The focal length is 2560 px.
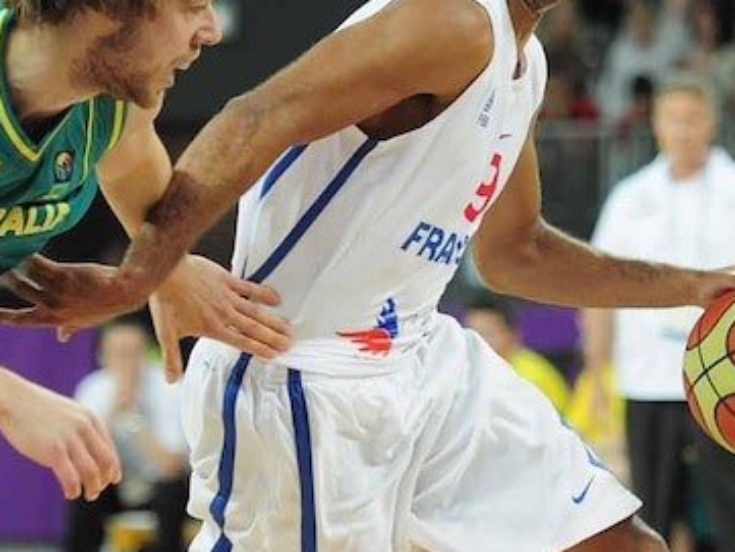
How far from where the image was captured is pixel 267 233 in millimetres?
4799

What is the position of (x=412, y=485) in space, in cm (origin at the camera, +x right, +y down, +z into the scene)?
(8, 40, 485)

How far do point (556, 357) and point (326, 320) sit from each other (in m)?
7.32

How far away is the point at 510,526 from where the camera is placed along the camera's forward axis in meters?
4.87

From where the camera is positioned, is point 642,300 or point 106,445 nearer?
point 106,445

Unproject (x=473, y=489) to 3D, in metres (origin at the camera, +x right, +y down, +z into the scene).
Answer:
(0.20, 0.41, 4.92)

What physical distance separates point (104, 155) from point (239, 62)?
40.5ft

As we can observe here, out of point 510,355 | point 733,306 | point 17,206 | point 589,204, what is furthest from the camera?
point 589,204

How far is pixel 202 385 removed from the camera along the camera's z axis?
16.1 feet

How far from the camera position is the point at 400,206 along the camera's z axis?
473cm

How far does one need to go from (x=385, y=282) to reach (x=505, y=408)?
1.28 ft

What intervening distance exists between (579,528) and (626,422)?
14.0 ft

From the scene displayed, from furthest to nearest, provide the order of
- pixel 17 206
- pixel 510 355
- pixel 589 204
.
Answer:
pixel 589 204 > pixel 510 355 > pixel 17 206

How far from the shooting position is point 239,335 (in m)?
4.50

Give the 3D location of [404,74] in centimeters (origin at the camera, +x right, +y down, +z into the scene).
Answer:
(6, -35, 448)

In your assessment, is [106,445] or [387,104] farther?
[387,104]

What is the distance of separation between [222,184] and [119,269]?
0.23 m

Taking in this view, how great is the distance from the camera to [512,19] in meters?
4.80

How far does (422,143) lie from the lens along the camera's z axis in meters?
4.69

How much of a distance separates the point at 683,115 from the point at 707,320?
157 inches

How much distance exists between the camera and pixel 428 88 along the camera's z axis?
4.57 m

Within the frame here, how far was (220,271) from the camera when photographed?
448cm
